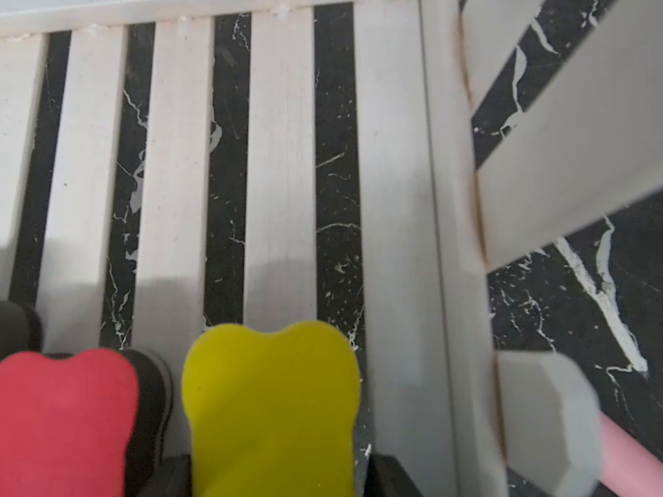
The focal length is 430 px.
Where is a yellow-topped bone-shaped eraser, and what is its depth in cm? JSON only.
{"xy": [271, 388], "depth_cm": 9.2}
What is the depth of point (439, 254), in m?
0.11
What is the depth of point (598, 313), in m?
0.23
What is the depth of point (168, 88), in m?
0.14
